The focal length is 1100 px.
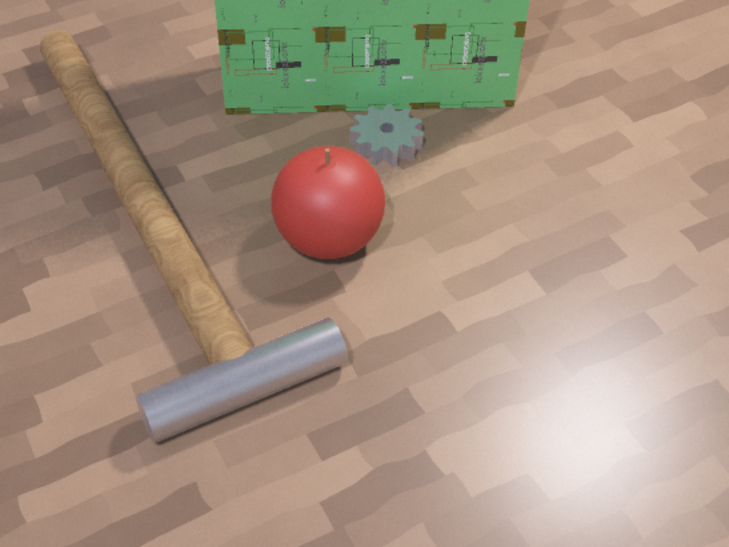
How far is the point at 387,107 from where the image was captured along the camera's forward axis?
729mm

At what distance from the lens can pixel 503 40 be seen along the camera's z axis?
0.71 m

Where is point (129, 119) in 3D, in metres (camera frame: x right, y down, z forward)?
(-0.158, -0.104, 0.736)

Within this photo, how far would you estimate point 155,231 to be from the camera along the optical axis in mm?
635

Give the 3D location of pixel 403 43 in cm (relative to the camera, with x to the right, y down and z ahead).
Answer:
(2.5, -14.8, 70.4)

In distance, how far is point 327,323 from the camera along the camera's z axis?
23.19 inches

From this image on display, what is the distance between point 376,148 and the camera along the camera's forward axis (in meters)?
0.70

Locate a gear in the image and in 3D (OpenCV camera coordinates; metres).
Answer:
(387, 135), at (0.015, -0.089, 0.711)

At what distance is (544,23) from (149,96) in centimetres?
29.4

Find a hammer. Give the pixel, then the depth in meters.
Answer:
(185, 278), 0.610 meters

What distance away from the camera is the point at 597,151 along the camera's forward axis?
0.72 meters

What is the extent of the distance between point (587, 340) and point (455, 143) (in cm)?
17.5

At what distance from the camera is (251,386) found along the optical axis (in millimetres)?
569

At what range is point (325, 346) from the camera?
1.910 ft

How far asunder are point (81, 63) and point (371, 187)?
0.804 ft
